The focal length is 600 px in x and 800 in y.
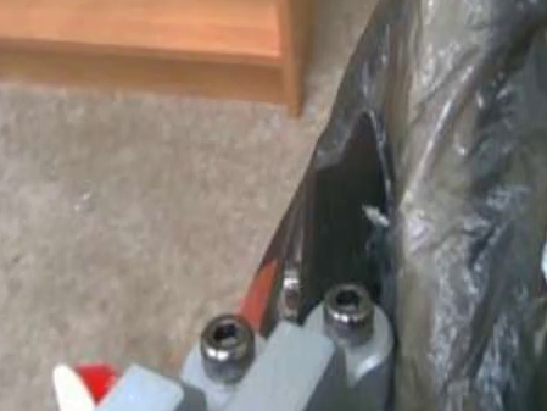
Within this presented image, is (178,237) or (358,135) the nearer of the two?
(358,135)

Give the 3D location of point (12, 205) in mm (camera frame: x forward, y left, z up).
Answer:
(621, 263, 1)

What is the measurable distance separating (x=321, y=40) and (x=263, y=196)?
0.576ft

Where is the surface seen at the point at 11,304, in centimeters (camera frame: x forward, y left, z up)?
(57.4, 24.2, -6.8)

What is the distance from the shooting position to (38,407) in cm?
52.9

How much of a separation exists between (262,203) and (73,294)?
0.616 feet

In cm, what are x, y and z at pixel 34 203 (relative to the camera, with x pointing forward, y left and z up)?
(62.0, 24.1, 0.3)

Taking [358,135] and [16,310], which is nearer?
[358,135]

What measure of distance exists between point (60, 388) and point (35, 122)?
0.967 ft

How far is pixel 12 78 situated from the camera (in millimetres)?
690

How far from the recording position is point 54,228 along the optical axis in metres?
0.605

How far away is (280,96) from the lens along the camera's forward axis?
63.8 centimetres

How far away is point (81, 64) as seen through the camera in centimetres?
66.2

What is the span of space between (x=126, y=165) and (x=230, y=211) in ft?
0.401

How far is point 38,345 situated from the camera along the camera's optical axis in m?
0.554

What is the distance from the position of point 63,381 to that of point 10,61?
1.136ft

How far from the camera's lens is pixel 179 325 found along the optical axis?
548 mm

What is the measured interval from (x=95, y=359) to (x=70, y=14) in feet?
0.901

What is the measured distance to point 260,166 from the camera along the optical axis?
2.010 ft

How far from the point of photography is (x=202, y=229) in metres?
0.587
